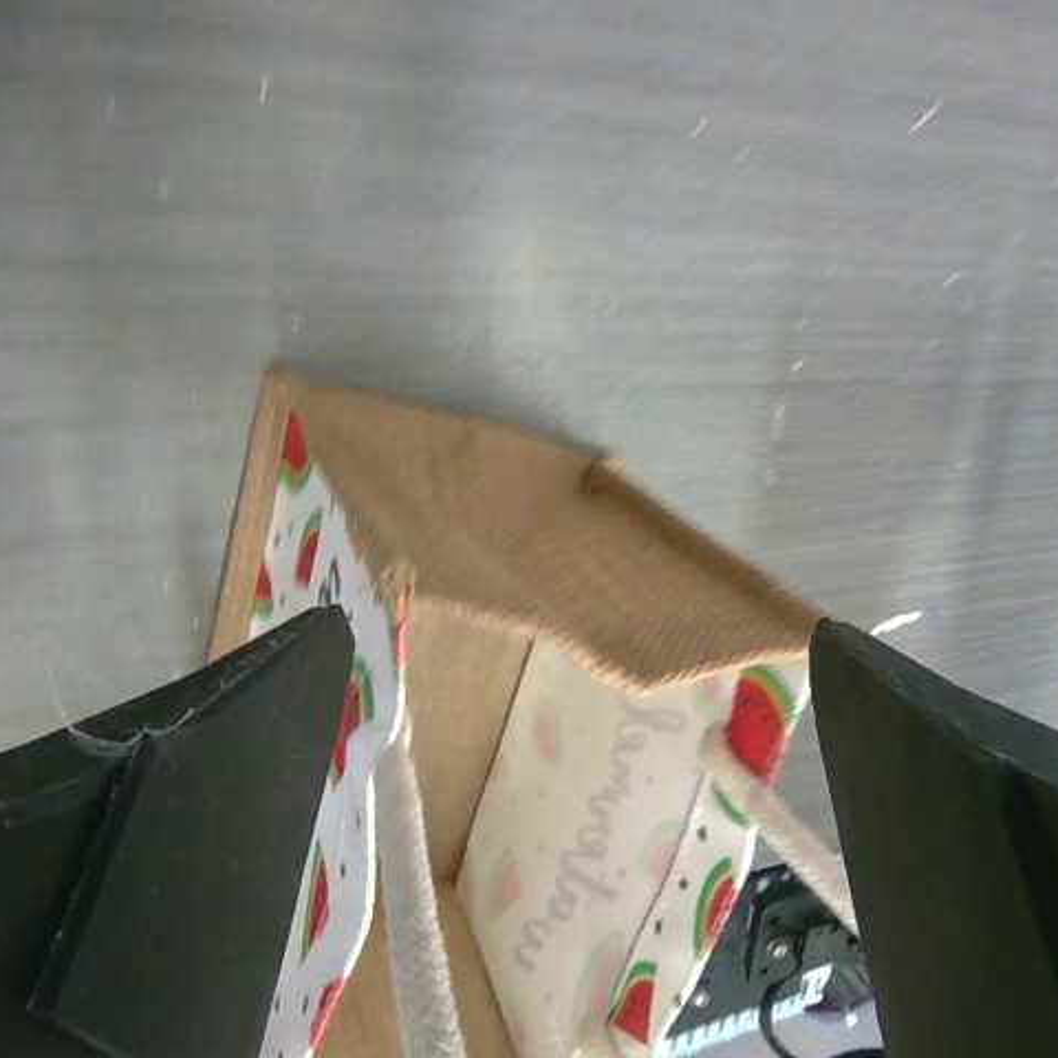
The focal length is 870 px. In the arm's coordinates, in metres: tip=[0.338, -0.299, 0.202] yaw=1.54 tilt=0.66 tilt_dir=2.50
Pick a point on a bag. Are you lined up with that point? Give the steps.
Bag: pixel (525, 519)
Spot straight below the gripper: (372, 411)
Gap right in the image ≈ 0.048 m
Gap up in the image ≈ -0.039 m
Image right, in the arm's axes = (cos(yaw), sin(yaw)) = (cos(1.54), sin(1.54)) = (0.031, 1.000)
Image up, in the arm's axes = (-sin(yaw), cos(yaw)) = (-1.000, 0.031)
Move = gap right · image right + gap up · image up = 0.048 · (0.031, 1.000) + (-0.039) · (-1.000, 0.031) = (0.040, 0.047) m
Target = tip + move = (0.338, -0.299) + (0.040, 0.047) = (0.378, -0.252) m
Length of the move = √(0.040² + 0.047²) = 0.062 m
Lined up (within 0.02 m)? 0.062 ≥ 0.02, so no
